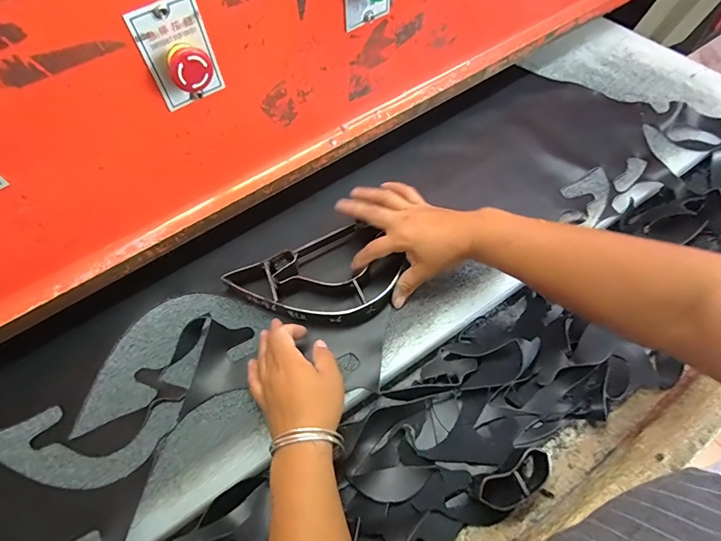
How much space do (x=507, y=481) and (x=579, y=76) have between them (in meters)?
0.644

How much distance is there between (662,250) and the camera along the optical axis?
0.344m

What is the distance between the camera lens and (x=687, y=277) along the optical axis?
1.069ft

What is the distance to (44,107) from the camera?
1.049 ft

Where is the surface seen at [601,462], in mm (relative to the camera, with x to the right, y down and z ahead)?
(237, 190, 414)

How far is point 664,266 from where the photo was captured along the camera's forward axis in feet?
1.103

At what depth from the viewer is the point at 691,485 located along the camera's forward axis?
0.236m

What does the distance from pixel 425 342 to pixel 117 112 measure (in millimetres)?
390

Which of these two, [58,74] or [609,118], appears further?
[609,118]

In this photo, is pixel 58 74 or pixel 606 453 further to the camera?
pixel 606 453

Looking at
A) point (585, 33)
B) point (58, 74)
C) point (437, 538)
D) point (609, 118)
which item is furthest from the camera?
point (585, 33)

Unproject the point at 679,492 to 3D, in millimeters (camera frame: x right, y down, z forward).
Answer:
(177, 124, 234)

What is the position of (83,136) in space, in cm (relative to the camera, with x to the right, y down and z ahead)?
(-25.2, -12.2, 35.4)

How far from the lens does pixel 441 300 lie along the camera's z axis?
498 millimetres

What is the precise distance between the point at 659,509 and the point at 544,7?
32.27 inches

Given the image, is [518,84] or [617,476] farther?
[518,84]

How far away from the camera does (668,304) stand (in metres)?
0.333

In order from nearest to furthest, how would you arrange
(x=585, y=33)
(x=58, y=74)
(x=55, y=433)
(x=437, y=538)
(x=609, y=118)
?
(x=58, y=74), (x=437, y=538), (x=55, y=433), (x=609, y=118), (x=585, y=33)

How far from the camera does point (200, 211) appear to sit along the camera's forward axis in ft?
1.574

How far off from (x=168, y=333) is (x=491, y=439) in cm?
38.2

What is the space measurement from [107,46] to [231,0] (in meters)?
0.114

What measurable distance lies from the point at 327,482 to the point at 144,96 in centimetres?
37.5

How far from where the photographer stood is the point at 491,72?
2.051 ft
